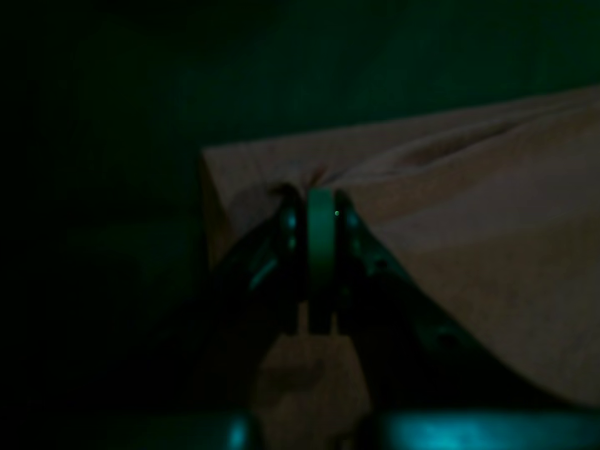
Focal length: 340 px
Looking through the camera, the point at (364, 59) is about 17.6 cm away.
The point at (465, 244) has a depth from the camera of 18.4 cm.
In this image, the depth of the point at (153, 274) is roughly 17.2 cm.
